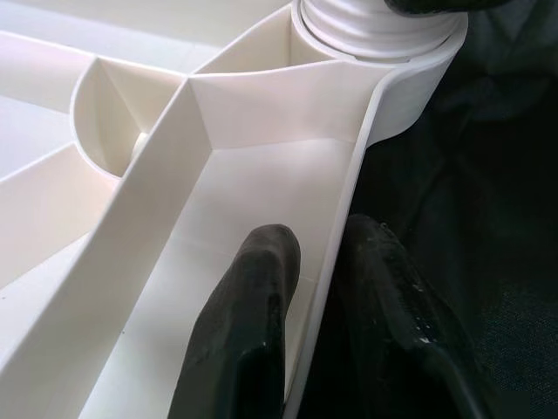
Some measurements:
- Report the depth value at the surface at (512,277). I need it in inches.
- Roughly 4.3 in.
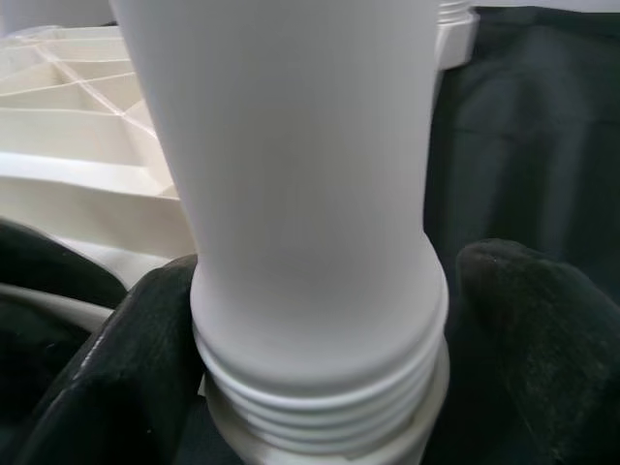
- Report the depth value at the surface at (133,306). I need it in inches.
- Roughly 2.5 in.
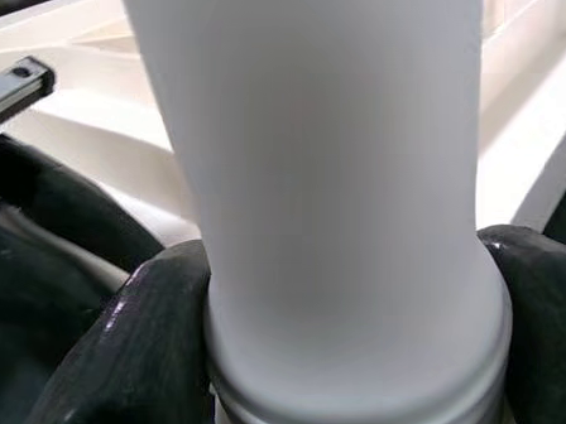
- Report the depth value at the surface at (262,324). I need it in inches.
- Roughly 2.5 in.
